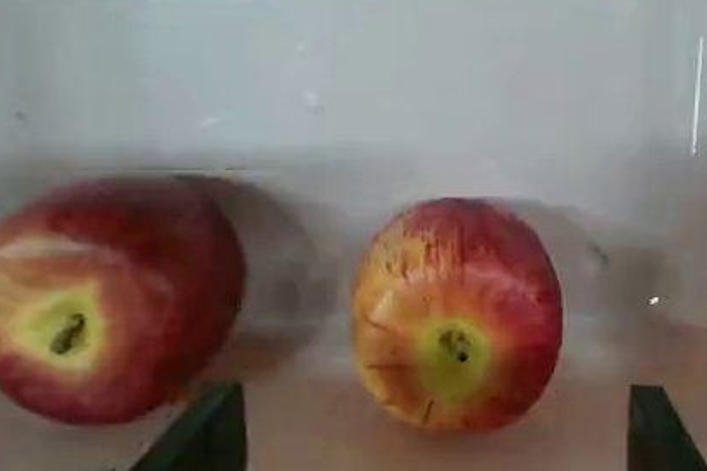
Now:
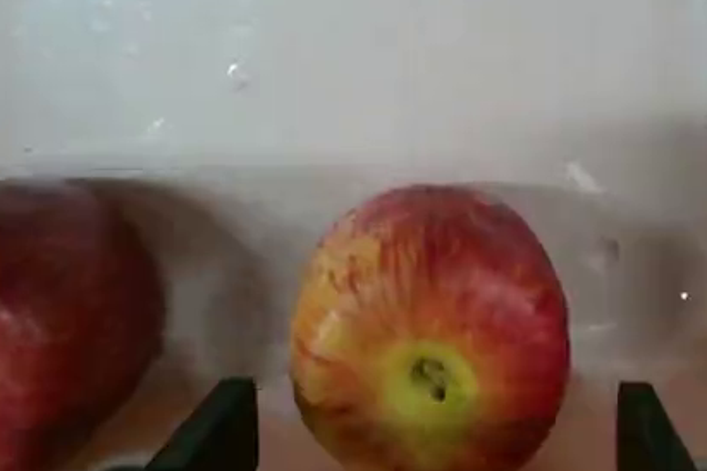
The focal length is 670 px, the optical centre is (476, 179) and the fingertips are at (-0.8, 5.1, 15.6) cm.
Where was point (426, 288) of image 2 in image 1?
[458, 279]
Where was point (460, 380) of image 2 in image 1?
[478, 349]
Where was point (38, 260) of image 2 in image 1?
[170, 239]
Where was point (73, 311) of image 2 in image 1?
[194, 279]
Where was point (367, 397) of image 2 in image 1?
[409, 357]
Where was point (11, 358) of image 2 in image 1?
[152, 308]
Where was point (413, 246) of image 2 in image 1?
[450, 247]
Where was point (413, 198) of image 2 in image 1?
[450, 209]
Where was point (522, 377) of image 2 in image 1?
[524, 349]
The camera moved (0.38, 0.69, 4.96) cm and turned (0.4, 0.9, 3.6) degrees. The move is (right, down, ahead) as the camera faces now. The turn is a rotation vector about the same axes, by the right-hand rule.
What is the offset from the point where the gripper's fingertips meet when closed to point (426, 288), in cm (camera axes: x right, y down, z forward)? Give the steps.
Same point in image 1: (458, 279)
Lens distortion: small
Corrected for the turn = (458, 279) rotated by (-0.4, -0.9, -3.6) degrees = (454, 285)
Disparity in x = 454 - 426 = 28 px
Pixels from centre = 454 - 476 = -22 px
Depth = (focal length * move right - pixels from centre * move ahead) / disparity = (670 * 0.38 - (-22) * 4.96) / 28 = (254.6 - (-109.12)) / 28 = 363.72 / 28 = 13.0 cm
Right of the camera = (x - centre x) * depth / focal length = (426 - 476) * 13.0 / 670 = -1.0 cm
Down from the camera = (y - centre y) * depth / focal length = (288 - 179) * 13.0 / 670 = 2.1 cm
From the fingertips = (right, down, depth) - fingertips = (-1.0, 2.1, 13.0) - (-0.8, 5.1, 15.6) = (-0.2, -3.0, -2.6) cm
Is that point where the fingertips would close? no
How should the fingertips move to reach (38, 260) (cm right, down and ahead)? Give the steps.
Same point in image 1: (170, 239)
Lens distortion: small
Corrected for the turn = (170, 239) rotated by (-0.4, -0.9, -3.6) degrees = (162, 264)
Disparity in x = 162 - 38 = 124 px
Pixels from centre = 162 - 476 = -314 px
Depth = (focal length * move right - pixels from centre * move ahead) / disparity = (670 * 0.38 - (-314) * 4.96) / 124 = (254.6 - (-1557.44)) / 124 = 1812.04 / 124 = 14.6 cm
Right of the camera = (x - centre x) * depth / focal length = (38 - 476) * 14.6 / 670 = -9.5 cm
Down from the camera = (y - centre y) * depth / focal length = (260 - 179) * 14.6 / 670 = 1.8 cm
From the fingertips = (right, down, depth) - fingertips = (-9.5, 1.8, 14.6) - (-0.8, 5.1, 15.6) = (-8.7, -3.3, -1.0) cm
Is that point where the fingertips would close? no
